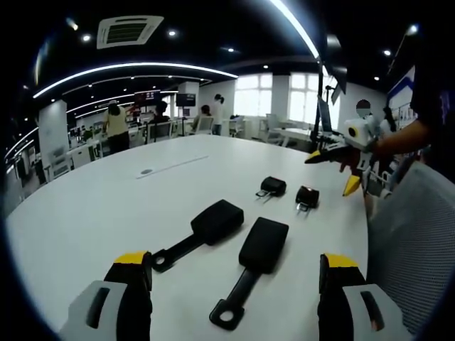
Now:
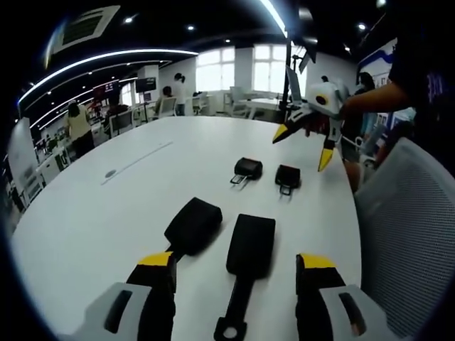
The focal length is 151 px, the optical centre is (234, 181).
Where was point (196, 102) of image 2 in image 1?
[233, 125]
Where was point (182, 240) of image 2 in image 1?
[204, 232]
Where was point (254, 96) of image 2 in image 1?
[289, 126]
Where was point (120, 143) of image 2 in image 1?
[156, 149]
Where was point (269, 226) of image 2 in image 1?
[283, 230]
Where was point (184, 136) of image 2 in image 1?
[219, 153]
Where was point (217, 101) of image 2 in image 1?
[252, 127]
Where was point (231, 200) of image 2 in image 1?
[254, 210]
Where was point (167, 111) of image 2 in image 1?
[204, 129]
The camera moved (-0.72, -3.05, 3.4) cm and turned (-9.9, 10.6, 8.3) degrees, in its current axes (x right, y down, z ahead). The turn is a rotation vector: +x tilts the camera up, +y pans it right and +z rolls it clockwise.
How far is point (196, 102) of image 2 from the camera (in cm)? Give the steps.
Same point in image 1: (233, 125)
Lens distortion: too large to triangulate
Depth ≈ 329.9 cm
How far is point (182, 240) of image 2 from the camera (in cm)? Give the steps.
Same point in image 1: (204, 232)
Lens distortion: too large to triangulate
Depth ≈ 16.6 cm
